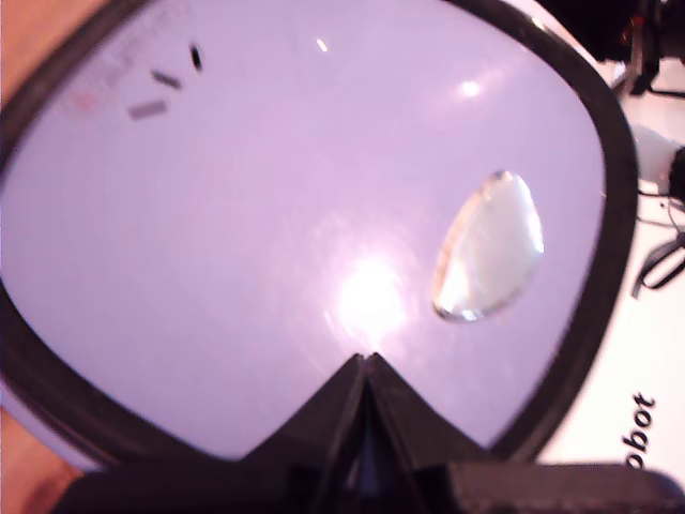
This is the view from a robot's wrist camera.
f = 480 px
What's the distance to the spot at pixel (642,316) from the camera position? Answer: 41.0 cm.
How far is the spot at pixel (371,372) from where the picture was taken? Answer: I'd estimate 11.8 cm.
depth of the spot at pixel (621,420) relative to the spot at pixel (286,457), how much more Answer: Depth difference is 29.5 cm.
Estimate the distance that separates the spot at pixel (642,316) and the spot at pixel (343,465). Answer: Approximately 40.5 cm.
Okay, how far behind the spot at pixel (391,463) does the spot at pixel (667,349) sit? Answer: That's about 31.0 cm.
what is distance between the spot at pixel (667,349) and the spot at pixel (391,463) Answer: ~40.5 cm
